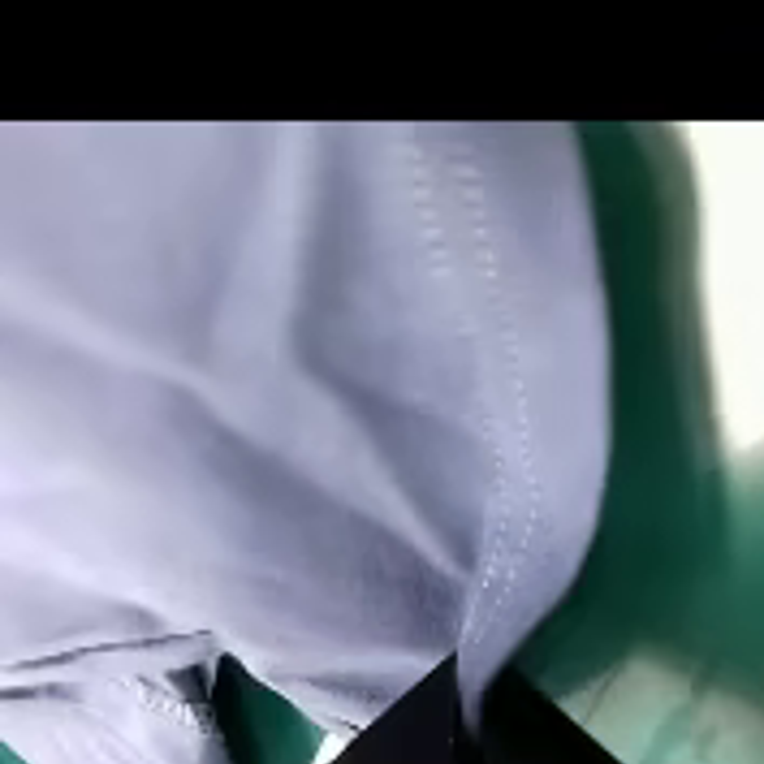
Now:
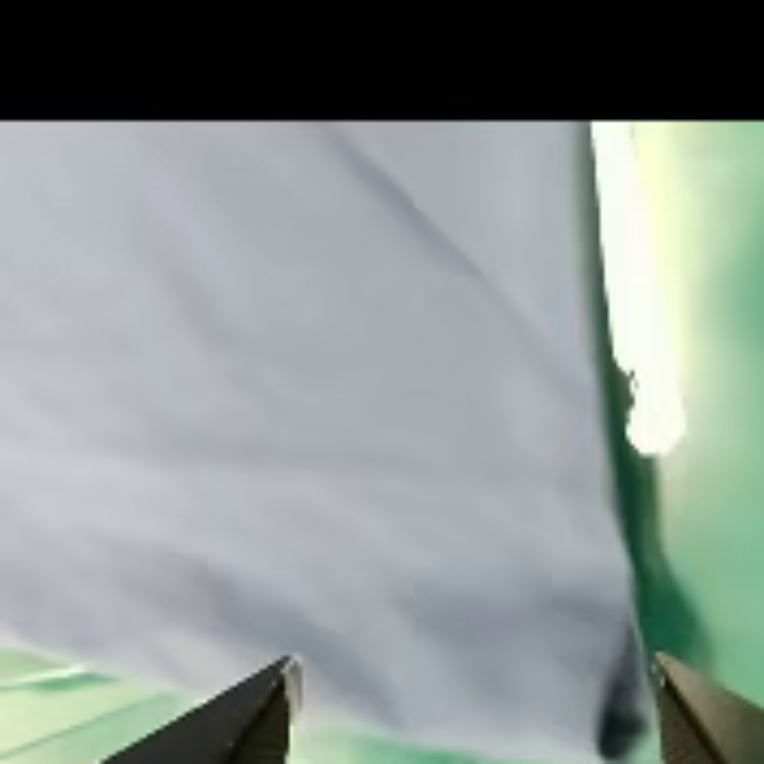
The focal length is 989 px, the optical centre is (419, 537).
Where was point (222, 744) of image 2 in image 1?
on the gripper
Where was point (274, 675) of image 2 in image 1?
on the gripper
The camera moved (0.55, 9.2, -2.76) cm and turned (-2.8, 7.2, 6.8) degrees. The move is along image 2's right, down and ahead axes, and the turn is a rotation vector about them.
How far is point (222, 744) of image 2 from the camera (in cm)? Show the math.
In image 1: it moves with the camera, so can't triangulate
Depth by eye ~ 13.0 cm
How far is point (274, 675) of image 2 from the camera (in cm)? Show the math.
In image 1: it moves with the camera, so can't triangulate
Depth by eye ~ 15.7 cm
